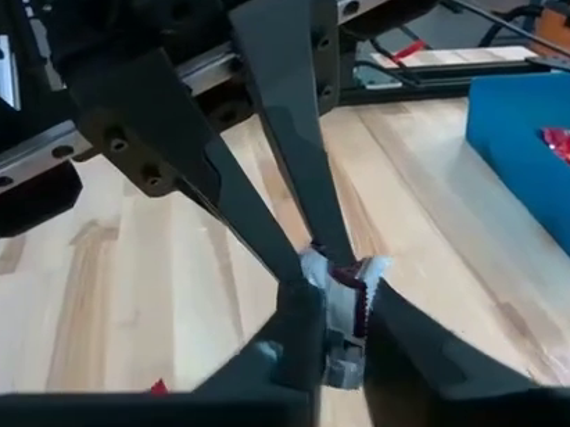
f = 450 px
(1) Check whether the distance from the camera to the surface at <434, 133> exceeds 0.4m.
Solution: yep
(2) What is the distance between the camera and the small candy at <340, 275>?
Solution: 0.104m
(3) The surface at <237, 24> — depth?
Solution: 0.114m
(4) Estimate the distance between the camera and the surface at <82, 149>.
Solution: 0.139m
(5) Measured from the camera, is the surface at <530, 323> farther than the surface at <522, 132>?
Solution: nope
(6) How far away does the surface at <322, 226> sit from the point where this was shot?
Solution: 0.113m
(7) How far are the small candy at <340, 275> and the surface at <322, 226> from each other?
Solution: 0.015m
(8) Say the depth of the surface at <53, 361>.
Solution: 0.288m
